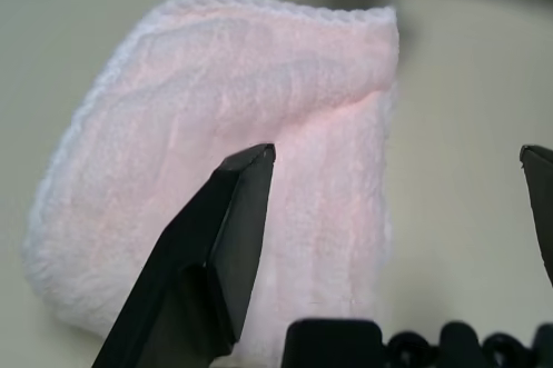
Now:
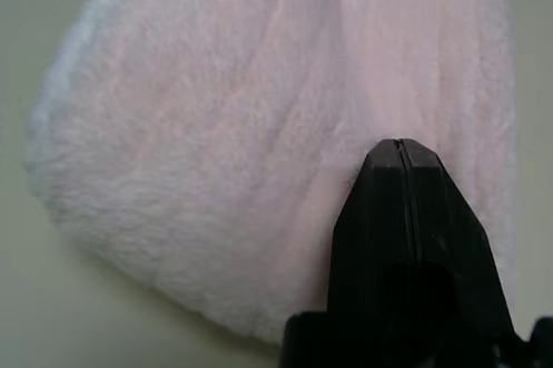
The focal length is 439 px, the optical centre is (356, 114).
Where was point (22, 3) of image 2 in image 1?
[7, 120]
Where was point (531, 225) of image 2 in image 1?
[409, 273]
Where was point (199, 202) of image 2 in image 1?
hidden
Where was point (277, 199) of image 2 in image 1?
hidden
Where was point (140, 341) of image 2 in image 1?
out of view
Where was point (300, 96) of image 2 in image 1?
hidden
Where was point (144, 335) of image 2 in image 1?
out of view
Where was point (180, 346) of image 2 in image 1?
out of view
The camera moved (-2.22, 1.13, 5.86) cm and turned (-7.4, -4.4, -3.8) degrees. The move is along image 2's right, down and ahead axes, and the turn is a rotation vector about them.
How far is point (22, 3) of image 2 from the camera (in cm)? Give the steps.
Match in image 1: (7, 120)
Lens distortion: too large to triangulate
Depth ~ 21.8 cm
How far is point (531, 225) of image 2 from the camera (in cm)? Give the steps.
Match in image 1: (409, 273)
Lens distortion: small
Corrected for the turn = (409, 273) rotated by (7.4, 4.4, 3.8) degrees = (432, 217)
Disparity in x = 432 - 531 = -99 px
Pixels from centre = 432 - 356 = 76 px
Depth = (focal length * move right - pixels from centre * move ahead) / disparity = (439 * (-2.22) - 76 * 5.86) / (-99) = (-974.58 - 445.36) / (-99) = -1419.94 / (-99) = 14.3 cm
